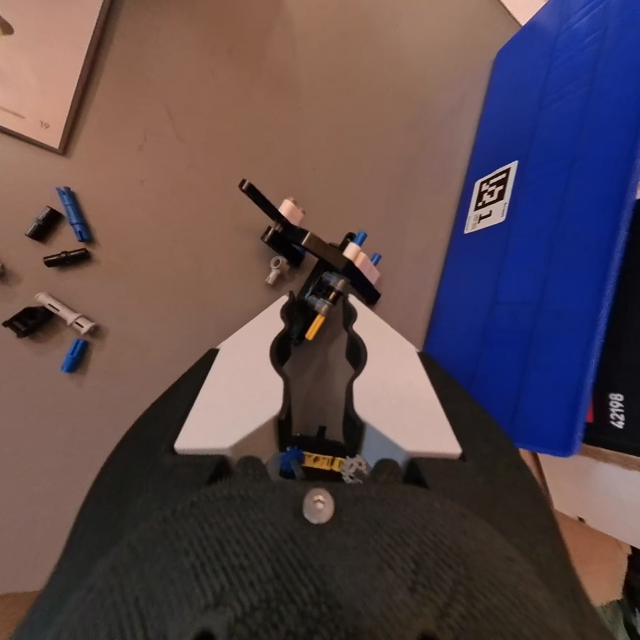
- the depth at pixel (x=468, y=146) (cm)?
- Depth: 20.7 cm.
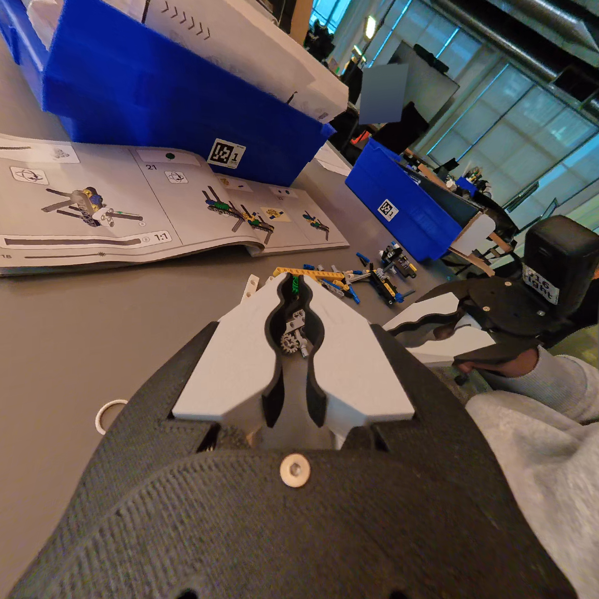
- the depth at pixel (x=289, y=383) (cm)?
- Depth: 18.7 cm.
